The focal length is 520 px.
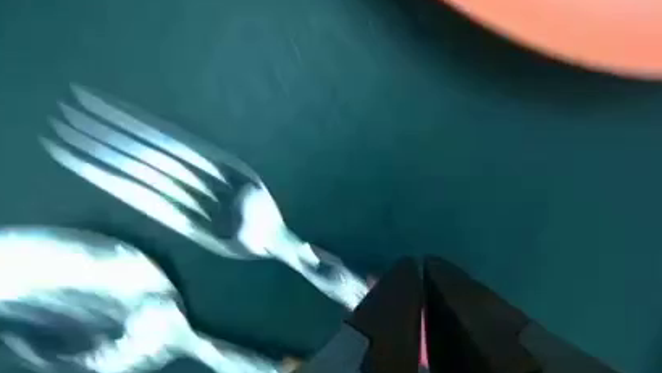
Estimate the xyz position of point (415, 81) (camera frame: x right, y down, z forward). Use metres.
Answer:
(0.028, -0.034, 0.170)

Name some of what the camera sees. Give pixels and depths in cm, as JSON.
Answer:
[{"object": "fork", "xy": [165, 181], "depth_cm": 16.9}]

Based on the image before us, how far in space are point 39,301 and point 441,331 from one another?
0.138 meters

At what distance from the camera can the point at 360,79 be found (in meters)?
0.170

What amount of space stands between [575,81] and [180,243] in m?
0.141

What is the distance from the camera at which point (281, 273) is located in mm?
171

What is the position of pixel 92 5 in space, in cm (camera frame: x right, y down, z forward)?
(-7.4, -5.6, 16.8)

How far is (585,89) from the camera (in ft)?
0.565

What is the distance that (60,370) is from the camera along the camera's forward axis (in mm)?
169

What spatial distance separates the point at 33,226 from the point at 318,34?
10.7cm

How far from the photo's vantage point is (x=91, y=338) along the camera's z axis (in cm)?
16.9

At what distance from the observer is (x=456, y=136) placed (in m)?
0.171

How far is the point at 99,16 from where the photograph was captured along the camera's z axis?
0.168 metres

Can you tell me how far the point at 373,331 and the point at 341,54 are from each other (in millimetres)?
117

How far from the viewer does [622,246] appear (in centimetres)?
17.4
